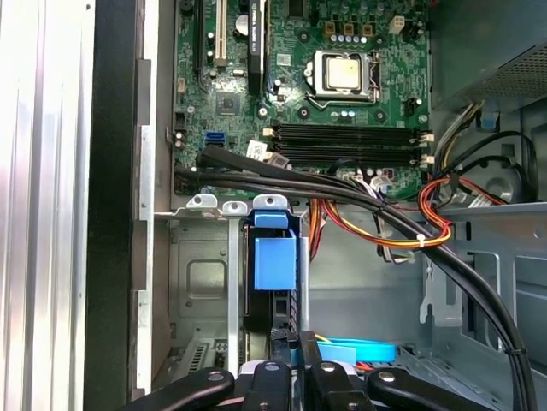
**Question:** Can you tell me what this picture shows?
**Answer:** A black gripper reaches into an open metal computer case containing a green circuit board, bundled cables and bright blue plastic parts, with a ridged silver surface off to the left.

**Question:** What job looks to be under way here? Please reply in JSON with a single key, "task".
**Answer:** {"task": "working on the inside of an open desktop computer with a gripper"}

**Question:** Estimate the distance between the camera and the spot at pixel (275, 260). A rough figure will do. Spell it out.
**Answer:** Seven inches

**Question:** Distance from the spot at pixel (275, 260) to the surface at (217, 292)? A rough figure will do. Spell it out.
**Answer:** Seven inches

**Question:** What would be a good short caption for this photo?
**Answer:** Gripper inside an open desktop computer

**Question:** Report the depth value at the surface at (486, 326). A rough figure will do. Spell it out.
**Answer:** Twelve inches

